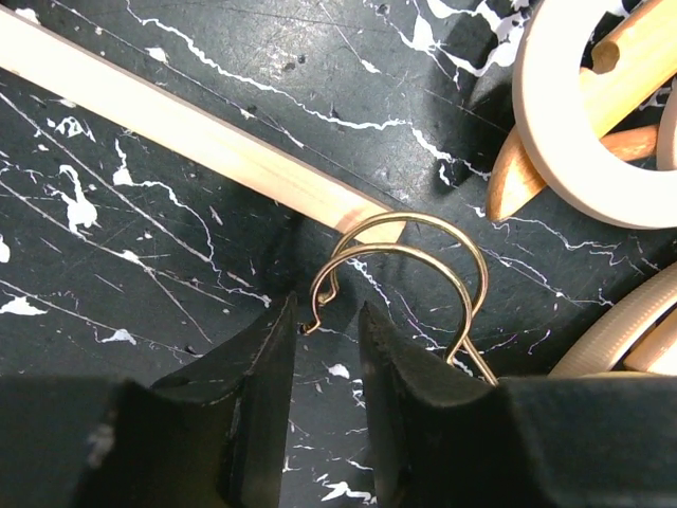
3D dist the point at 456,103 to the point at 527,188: 4.1 centimeters.
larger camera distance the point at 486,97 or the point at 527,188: The point at 486,97.
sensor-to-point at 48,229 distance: 13.6 centimeters.
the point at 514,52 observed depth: 13.8 centimeters.
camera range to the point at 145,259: 14.3 centimeters.
